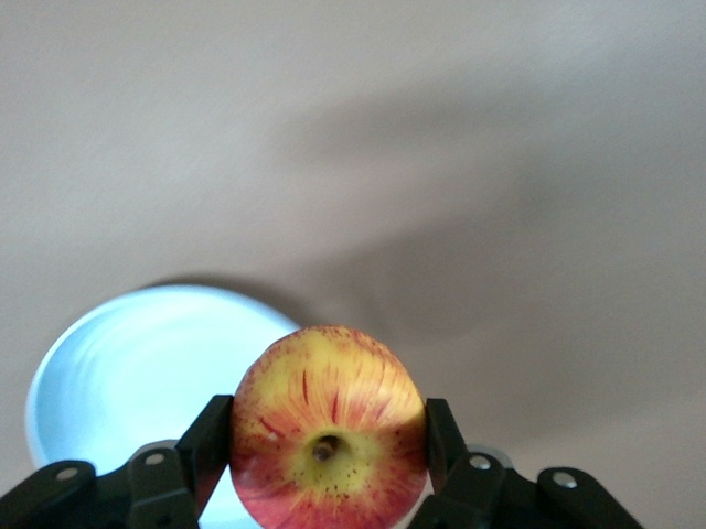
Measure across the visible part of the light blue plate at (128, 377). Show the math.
True span ≈ 16.8 cm
Edges: (32, 457), (233, 293)
Span in the image = √((233 − 32)² + (457 − 293)²) = 259 px
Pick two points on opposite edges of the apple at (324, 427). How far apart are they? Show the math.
True span ≈ 6.2 cm
Edges: (231, 427), (425, 427)
Span in the image = 425 − 231 = 194 px
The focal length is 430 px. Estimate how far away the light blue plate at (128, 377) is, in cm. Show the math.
Depth = focal length × true span / span in the image = 430 × 16.8 / 259 = 27.9 cm
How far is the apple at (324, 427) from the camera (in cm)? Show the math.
Depth = focal length × true span / span in the image = 430 × 6.2 / 194 = 13.7 cm
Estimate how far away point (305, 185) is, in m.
0.260
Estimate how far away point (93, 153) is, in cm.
24.8
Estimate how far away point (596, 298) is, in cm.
29.4
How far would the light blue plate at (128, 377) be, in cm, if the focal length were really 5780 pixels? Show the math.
Depth = focal length × true span / span in the image = 5780 × 16.8 / 259 = 374.9 cm
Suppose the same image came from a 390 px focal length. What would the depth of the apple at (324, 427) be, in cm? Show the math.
Depth = focal length × true span / span in the image = 390 × 6.2 / 194 = 12.5 cm
